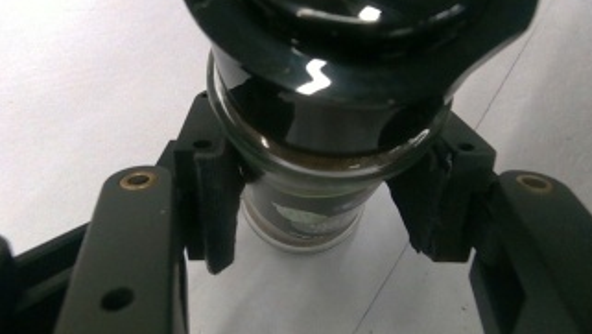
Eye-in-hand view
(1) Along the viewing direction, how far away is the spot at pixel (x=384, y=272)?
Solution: 133 mm
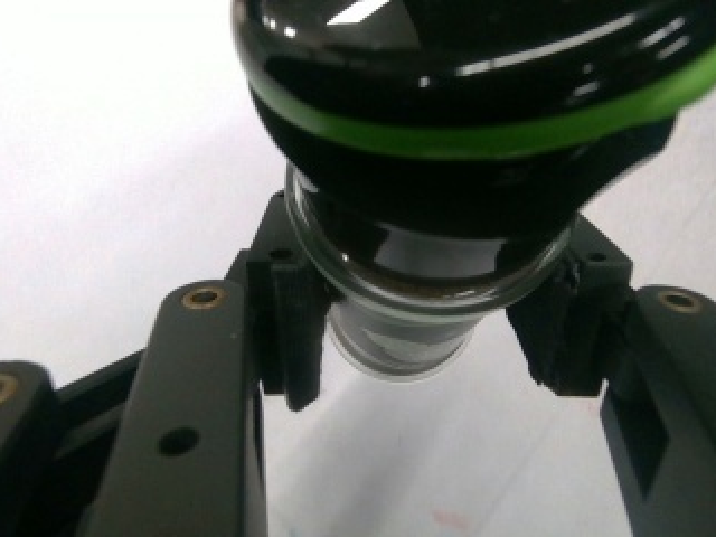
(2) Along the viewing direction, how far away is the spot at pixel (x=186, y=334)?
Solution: 70 mm
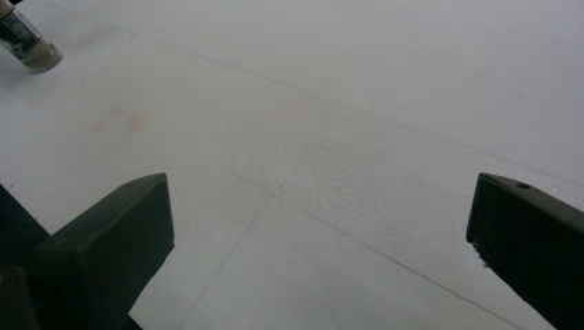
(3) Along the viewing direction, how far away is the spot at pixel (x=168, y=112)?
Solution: 270 mm
